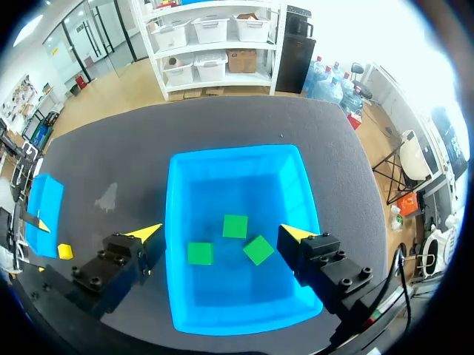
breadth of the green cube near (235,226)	2.8 cm
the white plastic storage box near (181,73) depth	117.7 cm
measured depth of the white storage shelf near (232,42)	93.3 cm
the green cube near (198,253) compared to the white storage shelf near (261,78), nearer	The green cube
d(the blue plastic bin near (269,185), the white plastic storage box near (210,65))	132.0 cm
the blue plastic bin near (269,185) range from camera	24.2 cm
